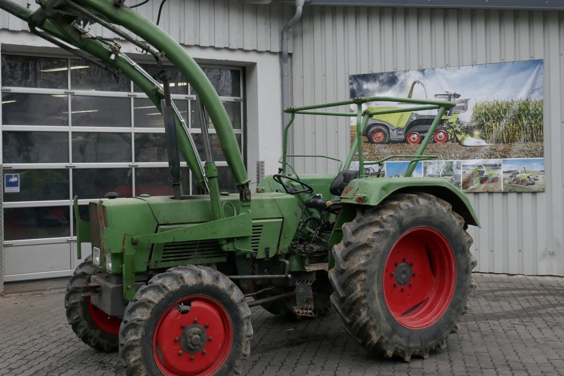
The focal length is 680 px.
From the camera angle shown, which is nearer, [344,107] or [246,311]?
[246,311]

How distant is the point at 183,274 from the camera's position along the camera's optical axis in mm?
4568

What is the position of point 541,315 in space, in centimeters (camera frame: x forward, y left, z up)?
(724, -269, -132)

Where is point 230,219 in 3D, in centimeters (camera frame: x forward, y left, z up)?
(527, 40, -25)

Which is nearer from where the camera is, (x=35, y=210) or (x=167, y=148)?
(x=167, y=148)

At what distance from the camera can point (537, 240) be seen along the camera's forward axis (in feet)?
31.1

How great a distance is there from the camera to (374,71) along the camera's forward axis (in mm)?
10278

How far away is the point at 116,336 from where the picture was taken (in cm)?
576

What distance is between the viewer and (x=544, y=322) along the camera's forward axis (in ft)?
22.8

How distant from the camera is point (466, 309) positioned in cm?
590

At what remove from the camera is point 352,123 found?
1048 centimetres

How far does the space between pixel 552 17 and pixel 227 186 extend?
5173mm

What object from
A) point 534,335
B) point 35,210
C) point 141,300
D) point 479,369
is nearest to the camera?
point 141,300

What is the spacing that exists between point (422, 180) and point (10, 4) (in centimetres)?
361

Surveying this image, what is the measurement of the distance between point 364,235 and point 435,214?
2.49ft

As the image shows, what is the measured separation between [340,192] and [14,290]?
16.2ft

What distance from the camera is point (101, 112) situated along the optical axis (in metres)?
9.68

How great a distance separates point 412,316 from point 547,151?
4.67 metres

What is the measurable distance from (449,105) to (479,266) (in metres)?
4.53

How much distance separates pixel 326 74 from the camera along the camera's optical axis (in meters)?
10.5

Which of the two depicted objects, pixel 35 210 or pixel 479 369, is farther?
pixel 35 210

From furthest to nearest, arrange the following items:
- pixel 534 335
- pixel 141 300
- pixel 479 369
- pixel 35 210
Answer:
pixel 35 210
pixel 534 335
pixel 479 369
pixel 141 300

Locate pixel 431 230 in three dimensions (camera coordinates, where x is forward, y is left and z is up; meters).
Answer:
(5.80, -1.25, -0.36)
